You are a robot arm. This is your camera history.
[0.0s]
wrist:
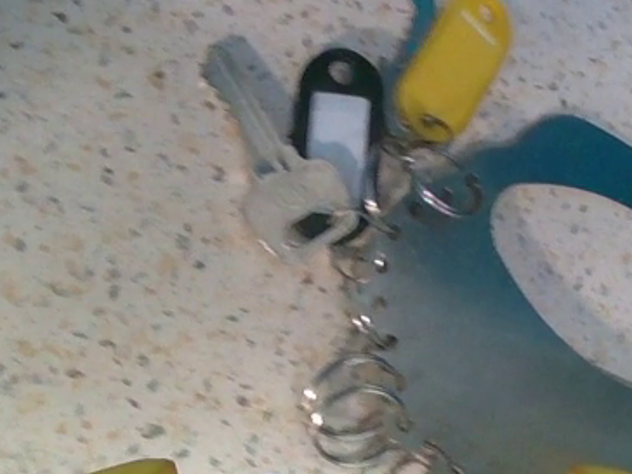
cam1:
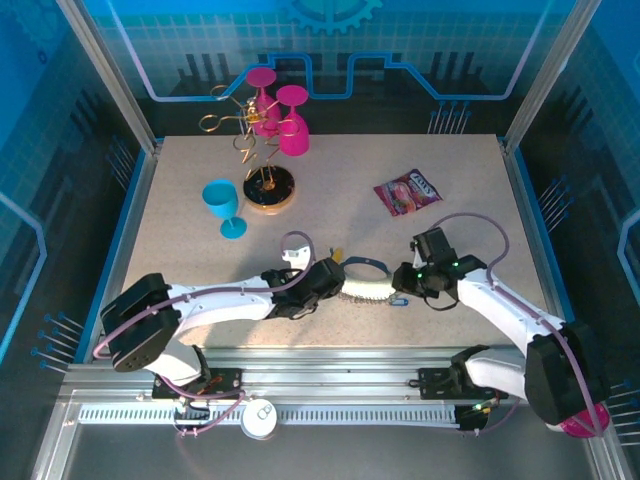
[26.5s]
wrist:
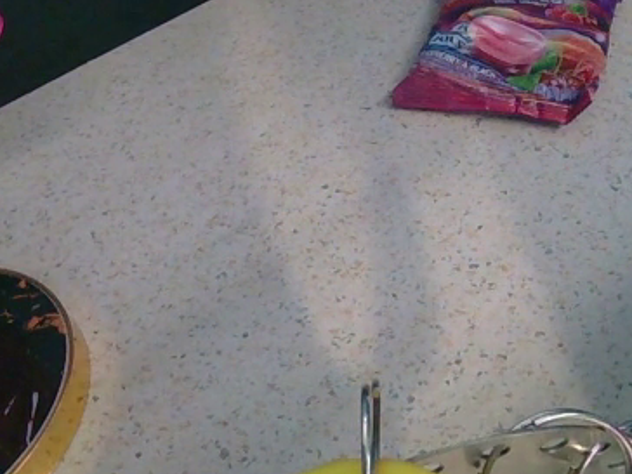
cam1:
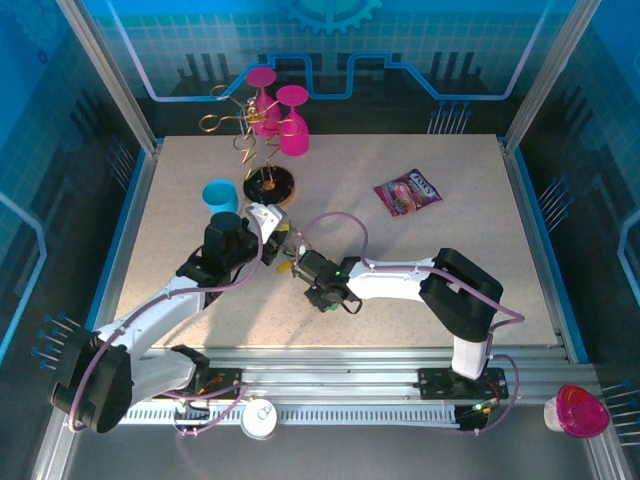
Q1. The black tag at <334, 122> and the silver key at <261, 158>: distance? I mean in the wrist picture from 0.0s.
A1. 2.1 cm

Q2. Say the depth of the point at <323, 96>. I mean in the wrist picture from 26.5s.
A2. 46.7 cm

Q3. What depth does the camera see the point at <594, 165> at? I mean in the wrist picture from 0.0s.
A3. 19.7 cm

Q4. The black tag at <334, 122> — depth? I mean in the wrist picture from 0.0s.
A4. 16.8 cm

